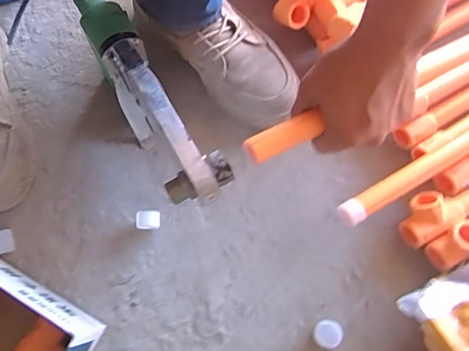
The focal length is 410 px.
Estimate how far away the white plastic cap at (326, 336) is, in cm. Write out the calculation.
Opposite edges: (312, 334), (343, 334)
Physical size ≈ 3.5 cm
Apparent size = 343 − 312 = 31 px
Distance = focal length × physical size ÷ apparent size = 410 × 3.5 ÷ 31 = 46.3 cm
